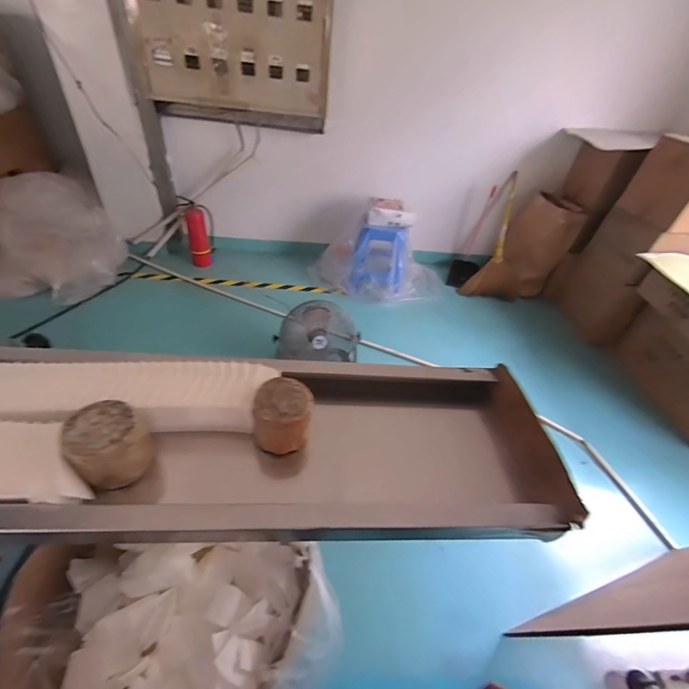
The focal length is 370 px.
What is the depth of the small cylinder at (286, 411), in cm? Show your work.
Edges: (282, 376), (282, 455)
Actual size ≈ 13.0 cm
Size in the image = 455 − 376 = 79 px
Depth = focal length × actual size ÷ size in the image = 370 × 13.0 ÷ 79 = 60.9 cm
